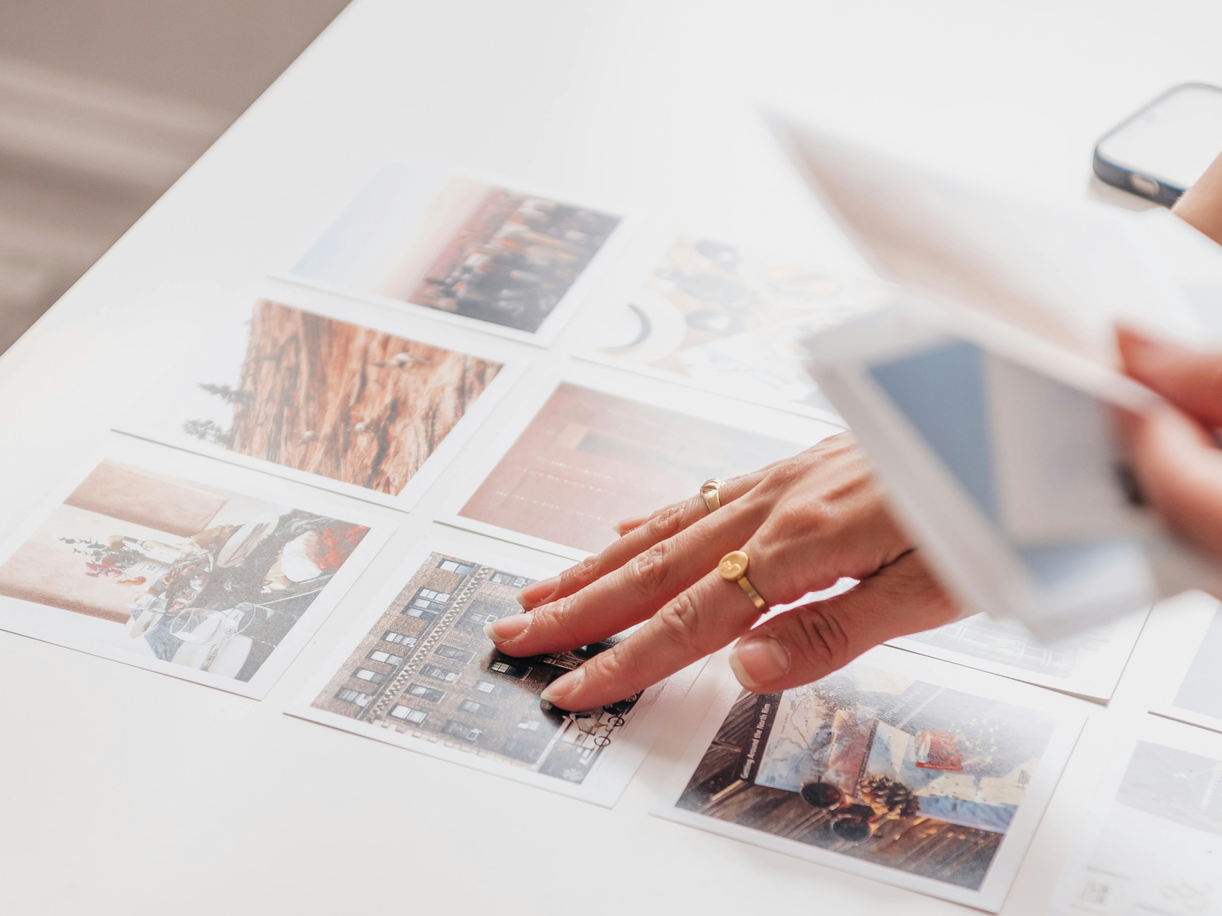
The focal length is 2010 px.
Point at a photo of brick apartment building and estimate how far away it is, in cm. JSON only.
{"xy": [467, 676], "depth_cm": 53.3}
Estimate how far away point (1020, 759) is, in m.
0.510
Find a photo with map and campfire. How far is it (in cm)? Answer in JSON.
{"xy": [880, 772], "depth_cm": 50.8}
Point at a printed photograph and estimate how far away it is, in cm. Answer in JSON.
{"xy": [175, 571], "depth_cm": 55.9}
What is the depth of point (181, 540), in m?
0.570
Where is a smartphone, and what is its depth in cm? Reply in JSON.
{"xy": [1169, 141], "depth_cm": 72.5}
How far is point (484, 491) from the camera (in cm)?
59.0
